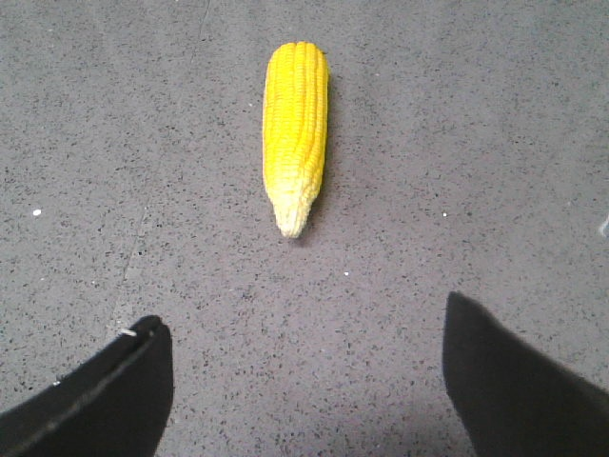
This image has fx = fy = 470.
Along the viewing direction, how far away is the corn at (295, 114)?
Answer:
33.9 centimetres.
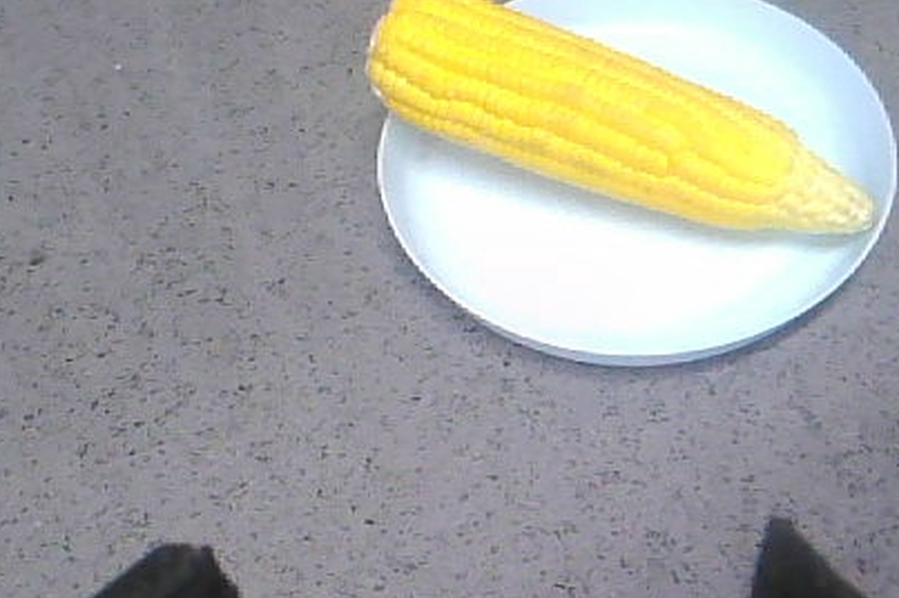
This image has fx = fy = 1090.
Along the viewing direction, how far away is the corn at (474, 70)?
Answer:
36.9 centimetres.
